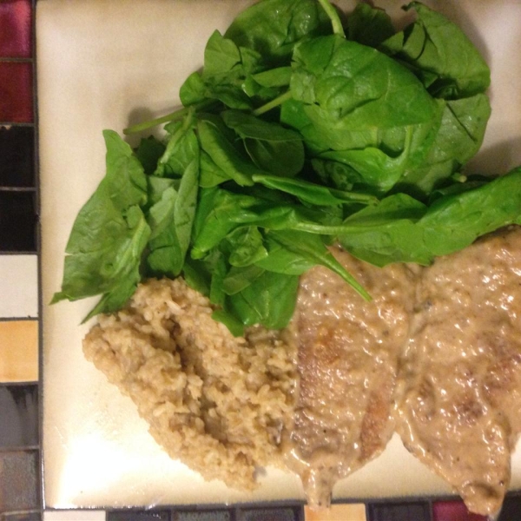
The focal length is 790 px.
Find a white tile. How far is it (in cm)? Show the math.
Position in the image: (74, 516)
Edges: (43, 516), (105, 516)
Size in the image = 105 - 43 = 62 px
True size ≈ 3.2 cm
Depth = focal length × true size / size in the image = 790 × 3.2 / 62 = 40.8 cm
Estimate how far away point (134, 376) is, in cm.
37.7
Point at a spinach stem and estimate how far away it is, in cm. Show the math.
Position in the image: (167, 117)
Edges: (123, 133), (214, 101)
Size in the image = √((214 - 123)² + (133 - 101)²) = 96 px
True size ≈ 4.7 cm
Depth = focal length × true size / size in the image = 790 × 4.7 / 96 = 38.7 cm
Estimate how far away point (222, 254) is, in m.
0.385
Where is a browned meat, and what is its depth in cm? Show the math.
Position in the image: (346, 370)
Edges: (321, 504), (366, 264)
Size in the image = √((366 - 321)² + (504 - 264)²) = 244 px
True size ≈ 12.1 cm
Depth = focal length × true size / size in the image = 790 × 12.1 / 244 = 39.2 cm
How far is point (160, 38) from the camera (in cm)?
40.3
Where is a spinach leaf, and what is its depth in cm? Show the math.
Position in the image: (109, 234)
Edges: (87, 318), (127, 144)
Size in the image = √((127 - 87)² + (318 - 144)²) = 179 px
True size ≈ 8.5 cm
Depth = focal length × true size / size in the image = 790 × 8.5 / 179 = 37.5 cm
